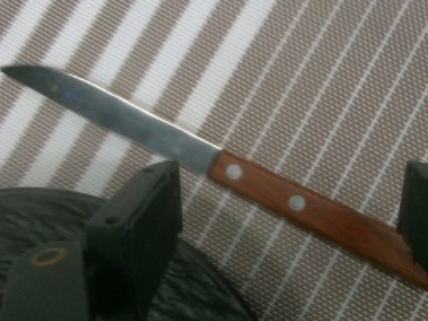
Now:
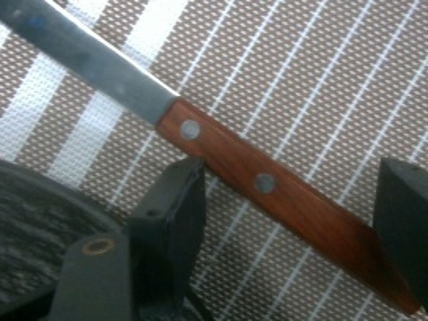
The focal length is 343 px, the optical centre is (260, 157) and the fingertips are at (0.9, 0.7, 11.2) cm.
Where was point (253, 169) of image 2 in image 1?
[286, 193]
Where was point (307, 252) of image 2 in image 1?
[336, 253]
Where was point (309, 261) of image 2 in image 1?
[338, 261]
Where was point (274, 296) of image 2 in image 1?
[307, 298]
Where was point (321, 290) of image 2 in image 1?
[348, 287]
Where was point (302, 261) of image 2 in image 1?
[331, 265]
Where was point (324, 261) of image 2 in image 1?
[351, 260]
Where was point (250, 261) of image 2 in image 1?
[286, 270]
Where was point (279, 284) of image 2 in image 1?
[310, 287]
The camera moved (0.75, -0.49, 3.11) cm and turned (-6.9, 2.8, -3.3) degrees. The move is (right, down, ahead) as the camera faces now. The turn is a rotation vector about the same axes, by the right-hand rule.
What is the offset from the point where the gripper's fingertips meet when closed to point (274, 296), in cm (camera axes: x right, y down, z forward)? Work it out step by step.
Match in image 1: (307, 298)
Lens distortion: small
Corrected for the turn = (307, 298) rotated by (6.9, -2.8, 3.3) degrees = (282, 253)
Parallax in y = 253 - 296 = -43 px
Pixels from centre = 253 - 157 = 96 px
Depth = (focal length * move down - pixels from centre * move ahead) / parallax = (343 * (-0.49) - 96 * 3.11) / (-43) = (-168.07 - 298.56) / (-43) = -466.63 / (-43) = 10.9 cm
Right of the camera = (x - centre x) * depth / focal length = (274 - 260) * 10.9 / 343 = 0.4 cm
Down from the camera = (y - centre y) * depth / focal length = (296 - 157) * 10.9 / 343 = 4.4 cm
From the fingertips = (right, down, depth) - fingertips = (0.4, 4.4, 10.9) - (0.9, 0.7, 11.2) = (-0.5, 3.7, -0.3) cm
Between the fingers? no
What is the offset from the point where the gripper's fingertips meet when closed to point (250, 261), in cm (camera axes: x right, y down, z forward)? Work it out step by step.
Match in image 1: (286, 270)
Lens distortion: small
Corrected for the turn = (286, 270) rotated by (6.9, -2.8, 3.3) degrees = (263, 226)
Parallax in y = 226 - 261 = -35 px
Pixels from centre = 226 - 157 = 69 px
Depth = (focal length * move down - pixels from centre * move ahead) / parallax = (343 * (-0.49) - 69 * 3.11) / (-35) = (-168.07 - 214.59) / (-35) = -382.66 / (-35) = 10.9 cm
Right of the camera = (x - centre x) * depth / focal length = (250 - 260) * 10.9 / 343 = -0.3 cm
Down from the camera = (y - centre y) * depth / focal length = (261 - 157) * 10.9 / 343 = 3.3 cm
From the fingertips = (right, down, depth) - fingertips = (-0.3, 3.3, 10.9) - (0.9, 0.7, 11.2) = (-1.2, 2.6, -0.3) cm
Between the fingers? no
